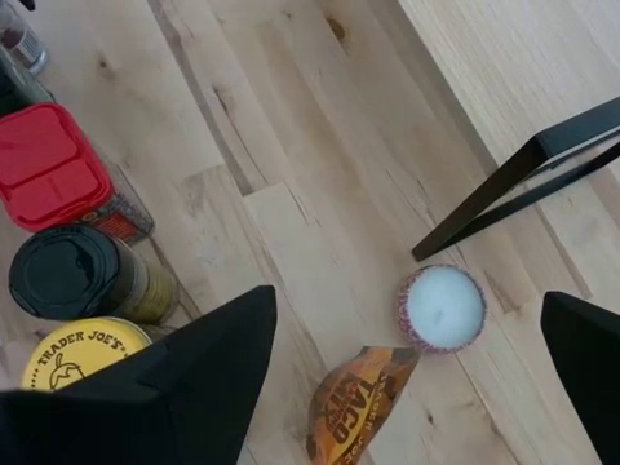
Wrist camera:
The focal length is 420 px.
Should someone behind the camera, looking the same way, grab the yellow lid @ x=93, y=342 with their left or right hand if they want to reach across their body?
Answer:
right
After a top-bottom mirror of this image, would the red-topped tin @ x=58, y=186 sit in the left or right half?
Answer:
left
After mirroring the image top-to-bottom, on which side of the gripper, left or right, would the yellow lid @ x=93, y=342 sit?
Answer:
left
